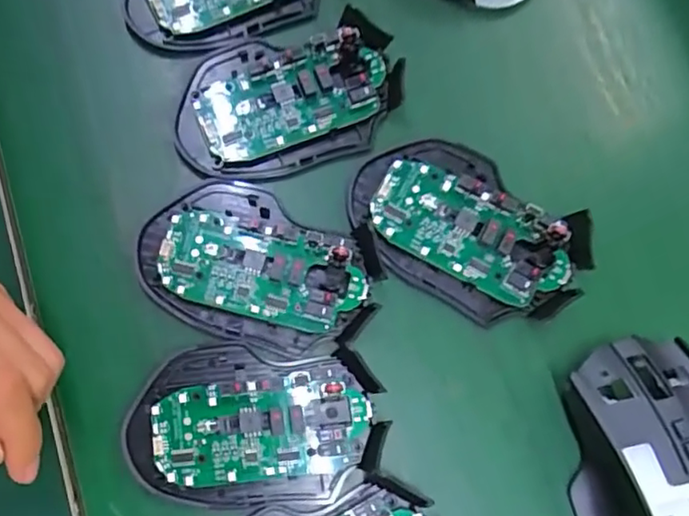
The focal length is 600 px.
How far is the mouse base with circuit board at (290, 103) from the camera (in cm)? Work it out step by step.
Opposite edges: (175, 143), (404, 62)
True size ≈ 12.1 cm
Apparent size = √((404 - 175)² + (143 - 62)²) = 243 px
Distance from the camera = focal length · true size / apparent size = 600 · 12.1 / 243 = 29.9 cm
